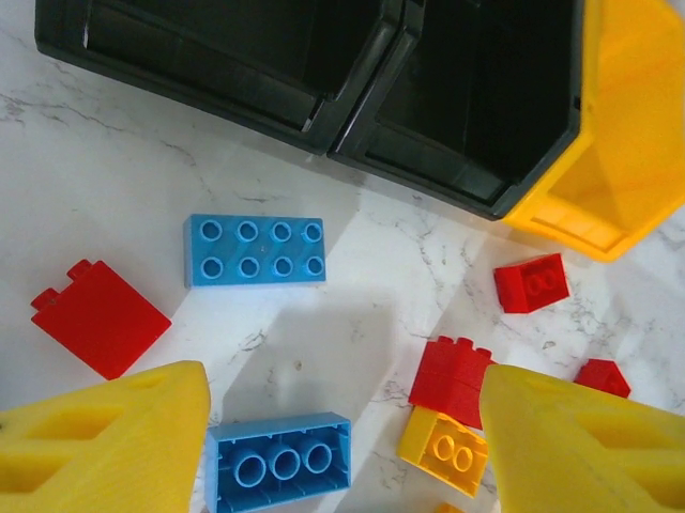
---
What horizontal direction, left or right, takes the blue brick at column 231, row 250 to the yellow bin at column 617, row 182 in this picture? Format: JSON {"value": "right"}
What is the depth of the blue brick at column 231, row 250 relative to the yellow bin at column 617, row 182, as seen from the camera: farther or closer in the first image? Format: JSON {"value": "closer"}
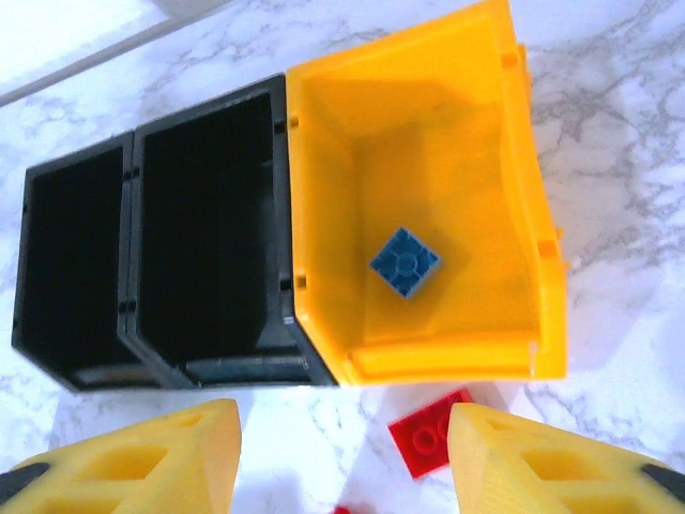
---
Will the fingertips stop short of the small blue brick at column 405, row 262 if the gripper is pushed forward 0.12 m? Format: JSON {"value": true}
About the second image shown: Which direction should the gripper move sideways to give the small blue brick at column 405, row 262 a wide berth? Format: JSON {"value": "left"}
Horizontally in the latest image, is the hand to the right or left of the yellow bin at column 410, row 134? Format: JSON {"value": "left"}
